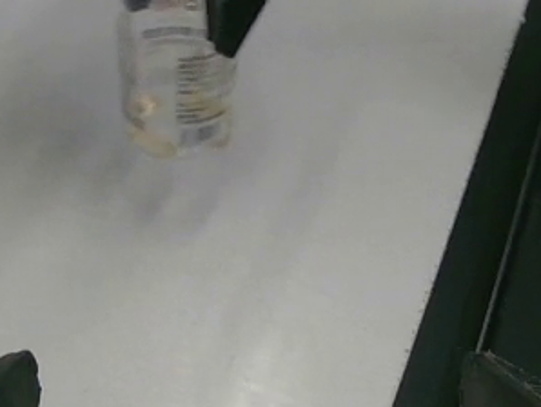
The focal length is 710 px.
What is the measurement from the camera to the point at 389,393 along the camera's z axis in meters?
0.342

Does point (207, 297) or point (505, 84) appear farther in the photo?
point (505, 84)

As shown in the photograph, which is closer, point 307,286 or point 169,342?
point 169,342

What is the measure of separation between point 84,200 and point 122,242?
0.031 metres

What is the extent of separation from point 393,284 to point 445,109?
13.2 cm

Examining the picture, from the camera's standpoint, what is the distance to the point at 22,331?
1.068ft

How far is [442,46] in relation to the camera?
48.1 cm

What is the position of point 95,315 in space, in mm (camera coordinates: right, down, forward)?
(-84, 54, 336)

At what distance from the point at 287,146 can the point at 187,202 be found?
2.77 inches

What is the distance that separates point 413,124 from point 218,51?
19.4cm

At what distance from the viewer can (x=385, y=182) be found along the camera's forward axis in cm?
41.2

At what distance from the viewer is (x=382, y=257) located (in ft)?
1.261

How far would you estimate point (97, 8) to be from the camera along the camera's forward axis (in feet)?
1.457

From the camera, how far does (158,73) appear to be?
0.287 m

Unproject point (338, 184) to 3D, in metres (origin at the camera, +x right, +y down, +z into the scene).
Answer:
(0.038, -0.010, 0.405)

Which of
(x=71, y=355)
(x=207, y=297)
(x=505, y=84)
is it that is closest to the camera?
(x=71, y=355)

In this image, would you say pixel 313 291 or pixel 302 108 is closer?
pixel 313 291

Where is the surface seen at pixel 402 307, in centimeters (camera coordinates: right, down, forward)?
(6.8, 5.5, 36.9)

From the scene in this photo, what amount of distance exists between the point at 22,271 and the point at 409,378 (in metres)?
0.197

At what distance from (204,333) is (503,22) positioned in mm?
312

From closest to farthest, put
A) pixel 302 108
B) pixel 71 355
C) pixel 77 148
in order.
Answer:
pixel 71 355
pixel 77 148
pixel 302 108

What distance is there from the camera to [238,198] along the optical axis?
38.7cm

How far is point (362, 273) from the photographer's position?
376 mm
